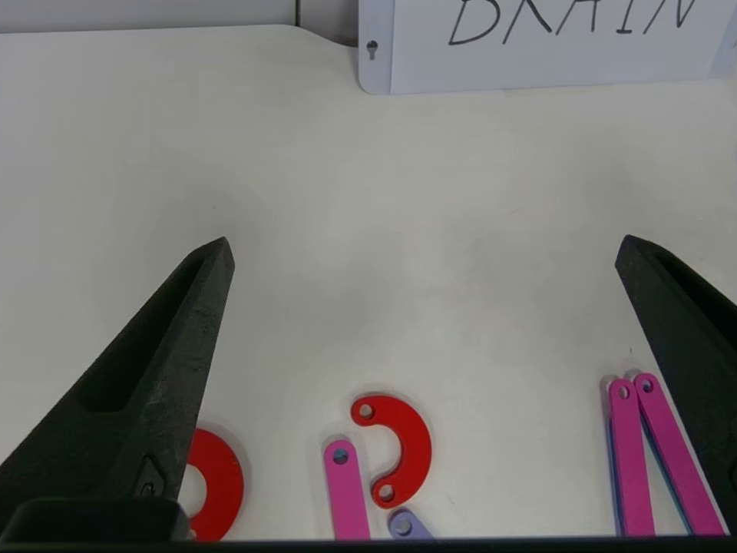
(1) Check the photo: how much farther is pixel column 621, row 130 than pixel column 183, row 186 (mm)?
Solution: 61 mm
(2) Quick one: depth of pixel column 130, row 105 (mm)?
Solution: 361 mm
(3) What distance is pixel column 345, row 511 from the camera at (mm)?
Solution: 295 mm
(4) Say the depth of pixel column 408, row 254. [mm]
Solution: 353 mm
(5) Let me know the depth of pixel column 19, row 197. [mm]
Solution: 332 mm
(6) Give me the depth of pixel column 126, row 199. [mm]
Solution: 340 mm
